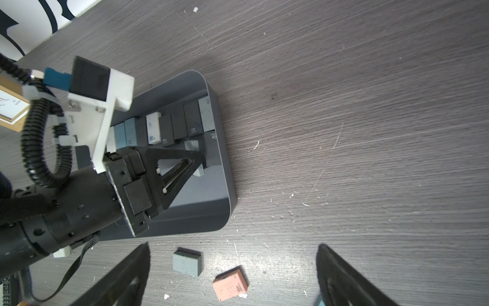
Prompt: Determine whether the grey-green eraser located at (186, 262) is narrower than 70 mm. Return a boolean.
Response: true

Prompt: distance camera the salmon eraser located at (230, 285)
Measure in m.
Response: ~0.231 m

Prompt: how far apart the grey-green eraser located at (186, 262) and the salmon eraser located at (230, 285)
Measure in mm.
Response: ~74 mm

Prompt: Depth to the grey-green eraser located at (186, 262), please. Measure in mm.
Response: ~259 mm

